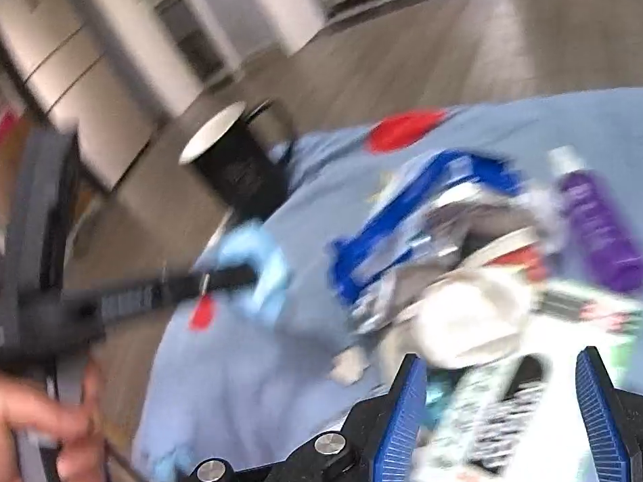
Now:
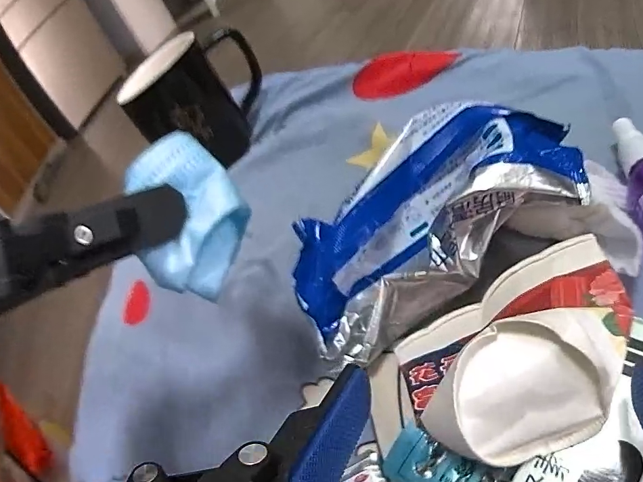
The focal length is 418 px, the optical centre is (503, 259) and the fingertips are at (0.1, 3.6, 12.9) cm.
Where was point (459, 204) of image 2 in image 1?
[435, 215]
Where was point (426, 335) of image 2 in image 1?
[417, 302]
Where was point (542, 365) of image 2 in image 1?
[473, 299]
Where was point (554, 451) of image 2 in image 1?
[486, 362]
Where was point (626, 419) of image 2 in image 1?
[539, 339]
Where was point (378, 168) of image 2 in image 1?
[382, 199]
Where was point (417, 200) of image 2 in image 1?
[411, 218]
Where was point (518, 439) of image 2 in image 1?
[459, 351]
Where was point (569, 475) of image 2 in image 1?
[495, 375]
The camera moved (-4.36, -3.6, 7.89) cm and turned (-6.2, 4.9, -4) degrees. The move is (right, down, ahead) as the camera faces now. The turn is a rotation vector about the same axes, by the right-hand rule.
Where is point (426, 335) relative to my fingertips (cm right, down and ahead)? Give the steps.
Match in image 1: (417, 302)
Lens distortion: small
With the camera's turn undone = (417, 302) rotated by (6.2, -4.9, 4) degrees = (378, 250)
Parallax in y = 250 - 335 = -85 px
Pixels from centre = 250 - 259 = -9 px
Depth = (focal length * move down - pixels from centre * move ahead) / parallax = (418 * (-3.6) - (-9) * 7.89) / (-85) = (-1504.8 - (-71.01)) / (-85) = -1433.79 / (-85) = 16.9 cm
Right of the camera = (x - centre x) * depth / focal length = (426 - 503) * 16.9 / 418 = -3.1 cm
Down from the camera = (y - centre y) * depth / focal length = (335 - 259) * 16.9 / 418 = 3.1 cm
From the fingertips = (right, down, depth) - fingertips = (-3.1, 3.1, 16.9) - (0.1, 3.6, 12.9) = (-3.2, -0.5, 4.0) cm
Would the fingertips close on that exact spot? no
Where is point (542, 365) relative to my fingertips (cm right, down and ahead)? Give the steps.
Match in image 1: (473, 299)
Lens distortion: small
With the camera's turn undone = (473, 299) rotated by (6.2, -4.9, 4) degrees = (436, 250)
Parallax in y = 250 - 365 = -115 px
Pixels from centre = 250 - 259 = -9 px
Depth = (focal length * move down - pixels from centre * move ahead) / parallax = (418 * (-3.6) - (-9) * 7.89) / (-115) = (-1504.8 - (-71.01)) / (-115) = -1433.79 / (-115) = 12.5 cm
Right of the camera = (x - centre x) * depth / focal length = (542 - 503) * 12.5 / 418 = 1.2 cm
Down from the camera = (y - centre y) * depth / focal length = (365 - 259) * 12.5 / 418 = 3.2 cm
From the fingertips = (right, down, depth) - fingertips = (1.2, 3.2, 12.5) - (0.1, 3.6, 12.9) = (1.1, -0.4, -0.4) cm
Would the fingertips close on that exact spot? yes
